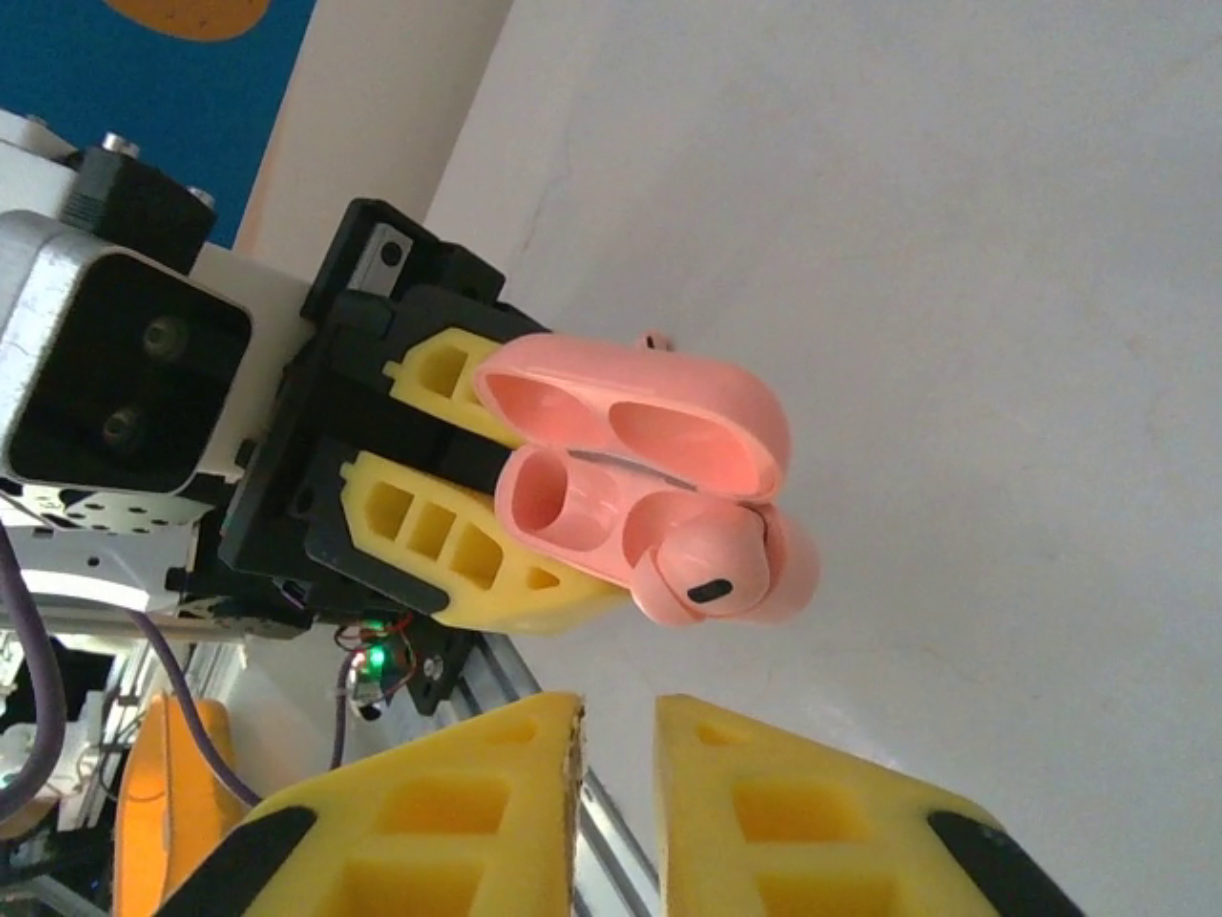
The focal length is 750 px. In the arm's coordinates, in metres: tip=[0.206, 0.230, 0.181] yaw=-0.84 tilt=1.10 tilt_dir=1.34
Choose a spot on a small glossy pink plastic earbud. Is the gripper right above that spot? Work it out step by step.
Small glossy pink plastic earbud: pixel (707, 572)
Going straight down, the gripper lands at: (1093, 733)
Offset right in the image ≈ 0.002 m
Offset up in the image ≈ 0.022 m
Image right, in the arm's axes = (cos(yaw), sin(yaw)) = (cos(-0.84), sin(-0.84)) = (0.667, -0.745)
Image up, in the arm's axes = (-sin(yaw), cos(yaw)) = (0.745, 0.667)
Move = offset right · image right + offset up · image up = 0.002 · (0.667, -0.745) + 0.022 · (0.745, 0.667) = (0.018, 0.013) m
Goal = tip + move = (0.206, 0.230) + (0.018, 0.013) = (0.224, 0.243) m
Distance to move = √(0.018² + 0.013²) = 0.022 m
Lined up (within 0.02 m)? 0.022 ≥ 0.02, so no
